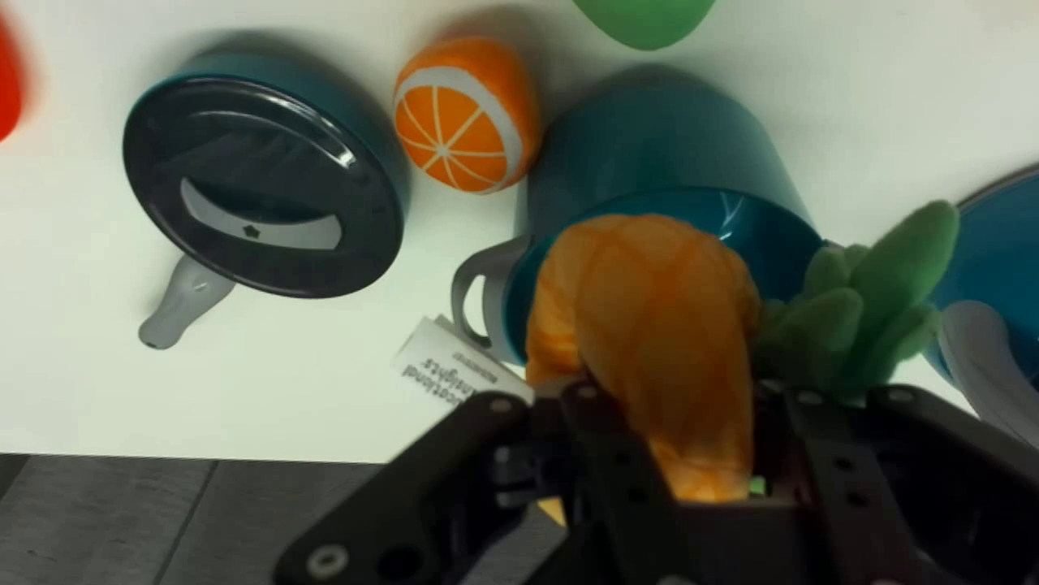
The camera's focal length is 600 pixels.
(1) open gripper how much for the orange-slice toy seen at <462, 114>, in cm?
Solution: 5.0 cm
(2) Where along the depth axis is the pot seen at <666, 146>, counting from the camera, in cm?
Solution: 18.8 cm
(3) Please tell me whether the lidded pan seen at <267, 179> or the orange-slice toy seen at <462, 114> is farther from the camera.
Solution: the lidded pan
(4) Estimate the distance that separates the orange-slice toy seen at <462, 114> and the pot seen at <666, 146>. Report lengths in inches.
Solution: 2.7 in
